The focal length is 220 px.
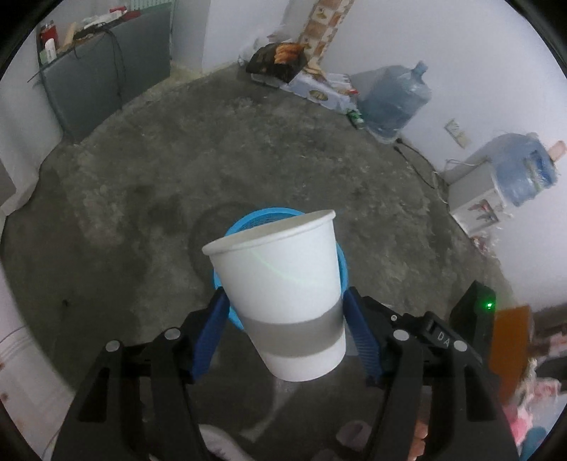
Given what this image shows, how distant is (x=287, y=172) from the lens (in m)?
0.730

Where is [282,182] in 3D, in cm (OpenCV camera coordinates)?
(-0.7, -18.6, 71.0)

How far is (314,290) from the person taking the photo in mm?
92

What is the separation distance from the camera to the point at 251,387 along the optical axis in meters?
0.480

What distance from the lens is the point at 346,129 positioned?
3.027ft

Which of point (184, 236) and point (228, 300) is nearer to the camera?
point (228, 300)

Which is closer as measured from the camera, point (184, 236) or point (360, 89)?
point (184, 236)

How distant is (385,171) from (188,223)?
0.850 meters

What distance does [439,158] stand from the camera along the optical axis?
1034 millimetres

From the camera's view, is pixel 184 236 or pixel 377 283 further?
pixel 377 283

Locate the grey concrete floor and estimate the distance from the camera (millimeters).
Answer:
[142, 177], 576 millimeters

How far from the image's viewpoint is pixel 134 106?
25.69 inches

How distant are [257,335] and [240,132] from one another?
2.603 feet

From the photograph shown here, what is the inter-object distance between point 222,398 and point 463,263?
129.3 cm

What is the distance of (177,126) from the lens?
67.4 centimetres

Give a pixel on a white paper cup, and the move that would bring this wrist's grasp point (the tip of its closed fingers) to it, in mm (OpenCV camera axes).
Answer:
(280,291), offset (-1, -13, -43)

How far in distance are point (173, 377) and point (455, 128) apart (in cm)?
142.8

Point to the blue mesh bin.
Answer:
[248, 222]

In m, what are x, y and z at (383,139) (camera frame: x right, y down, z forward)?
(0.529, -0.526, 0.983)

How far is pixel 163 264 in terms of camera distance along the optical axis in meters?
0.521
